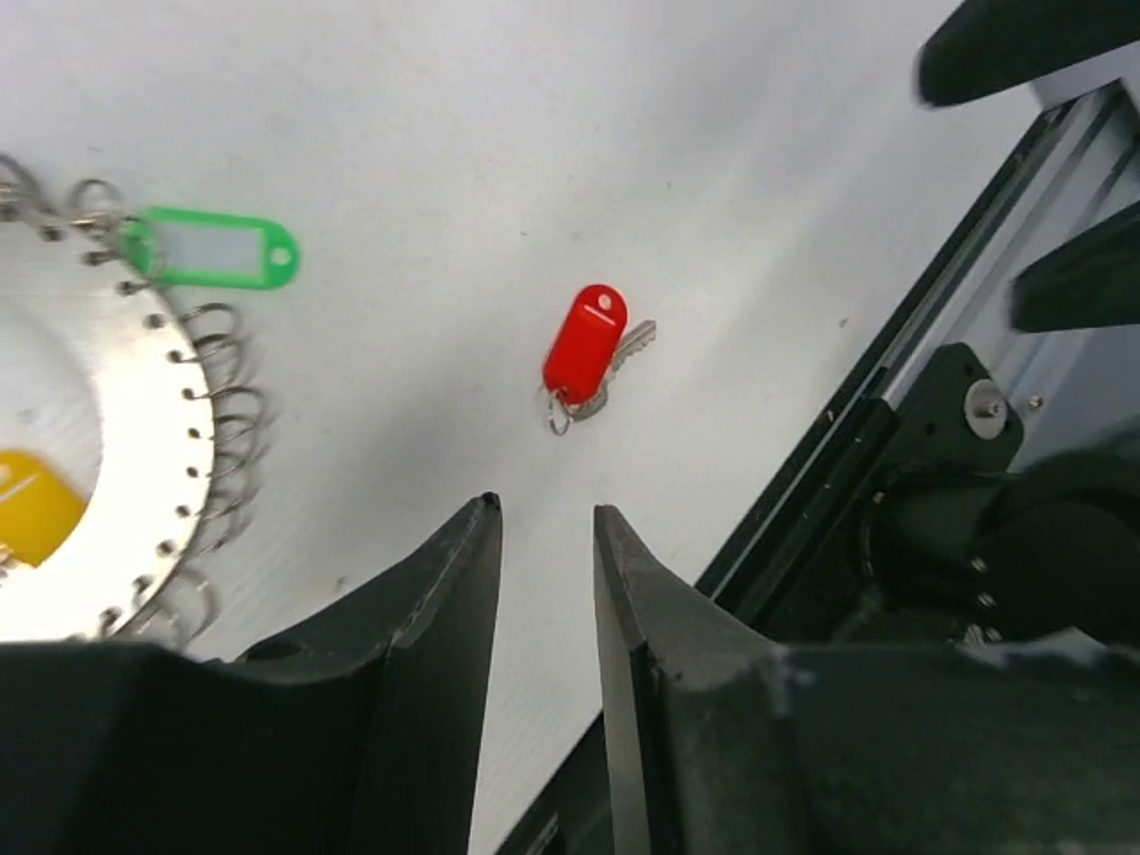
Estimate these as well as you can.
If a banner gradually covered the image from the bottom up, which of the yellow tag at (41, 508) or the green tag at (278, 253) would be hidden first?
the yellow tag
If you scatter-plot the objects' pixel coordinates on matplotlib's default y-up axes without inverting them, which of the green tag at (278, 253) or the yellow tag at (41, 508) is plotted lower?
the green tag
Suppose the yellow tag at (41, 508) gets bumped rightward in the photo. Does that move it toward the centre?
yes
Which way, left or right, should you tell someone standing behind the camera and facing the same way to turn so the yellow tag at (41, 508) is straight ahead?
left
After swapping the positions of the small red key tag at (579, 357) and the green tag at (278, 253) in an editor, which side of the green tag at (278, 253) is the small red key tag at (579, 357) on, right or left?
left
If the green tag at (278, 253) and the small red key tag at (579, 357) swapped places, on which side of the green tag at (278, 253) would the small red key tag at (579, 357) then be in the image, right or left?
left
